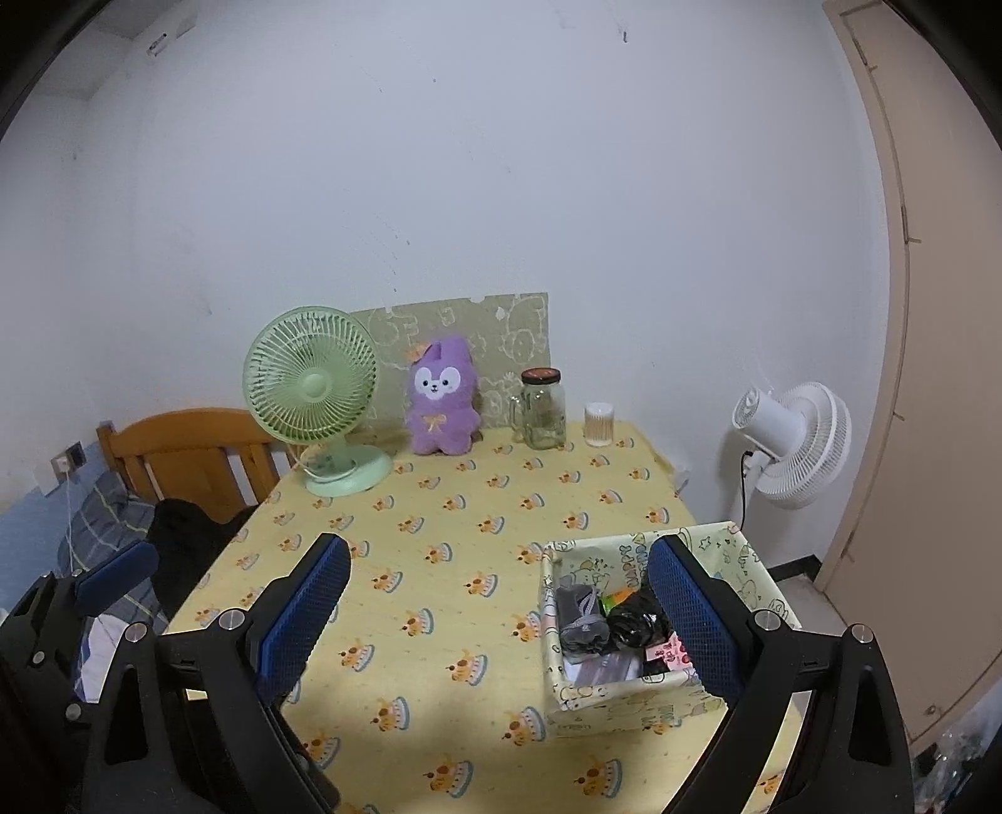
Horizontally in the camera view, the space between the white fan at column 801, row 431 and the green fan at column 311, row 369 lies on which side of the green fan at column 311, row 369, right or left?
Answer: Right
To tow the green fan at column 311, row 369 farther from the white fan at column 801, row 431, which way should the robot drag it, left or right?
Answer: Left
